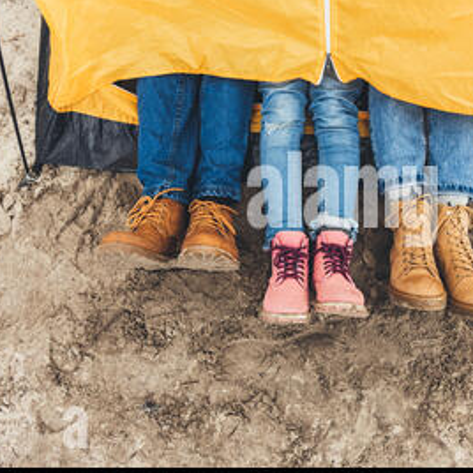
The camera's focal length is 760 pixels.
Prompt: Kindly provide the distance between the spot at (x=135, y=345) and the rolled-up jean cuff located at (x=334, y=225). Reply in plain English.
Response: The distance from the spot at (x=135, y=345) to the rolled-up jean cuff located at (x=334, y=225) is 0.53 m.

Prompt: Let me know the depth of the brown leather boot located at (x=465, y=267). Reply in plain English.
Response: The camera sees the brown leather boot located at (x=465, y=267) at a depth of 1.66 m.

Prompt: Give me the range from the camera to the rolled-up jean cuff located at (x=334, y=225). Reply in plain English.
Response: The rolled-up jean cuff located at (x=334, y=225) lies at roughly 1.63 m from the camera.

Prompt: What is the Euclidean distance between the pink boot located at (x=288, y=281) and the brown leather boot located at (x=465, y=267)? Reply in plain English.
Response: In the real scene, the pink boot located at (x=288, y=281) and the brown leather boot located at (x=465, y=267) are separated by 0.38 m, point to point.

Prompt: Please tell me the depth of the pink boot located at (x=288, y=281) as seen from the camera. Reply in plain English.
Response: The pink boot located at (x=288, y=281) appears at a camera distance of 1.60 m.

